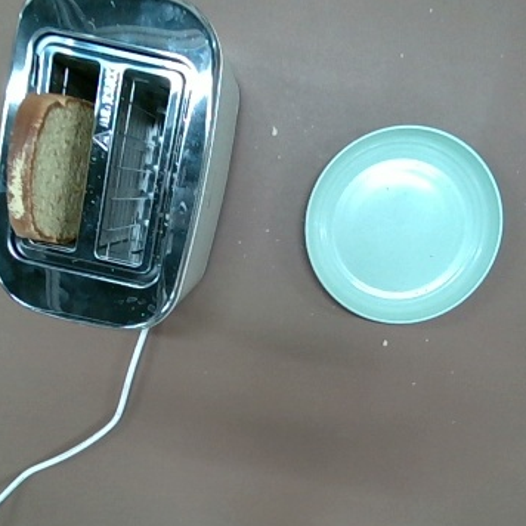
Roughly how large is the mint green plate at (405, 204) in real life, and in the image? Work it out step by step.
Physical span ≈ 19.8 cm
Edges: (404, 126), (404, 322)
Span in pixels = 322 − 126 = 196 px
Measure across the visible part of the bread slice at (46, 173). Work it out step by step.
Physical span ≈ 10.0 cm
Edges: (38, 239), (56, 95)
Span in pixels = √((56 − 38)² + (239 − 95)²) = 145 px
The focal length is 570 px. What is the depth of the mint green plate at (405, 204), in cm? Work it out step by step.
Distance = focal length × physical span / span in pixels = 570 × 19.8 / 196 = 57.6 cm
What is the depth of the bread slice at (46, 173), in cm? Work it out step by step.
Distance = focal length × physical span / span in pixels = 570 × 10.0 / 145 = 39.3 cm
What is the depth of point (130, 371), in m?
0.647
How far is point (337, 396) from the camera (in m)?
0.651
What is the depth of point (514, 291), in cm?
61.4
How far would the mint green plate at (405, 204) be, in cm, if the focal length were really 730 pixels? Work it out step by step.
Distance = focal length × physical span / span in pixels = 730 × 19.8 / 196 = 73.7 cm
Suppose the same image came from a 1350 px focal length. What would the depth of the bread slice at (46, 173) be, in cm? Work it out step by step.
Distance = focal length × physical span / span in pixels = 1350 × 10.0 / 145 = 93.1 cm
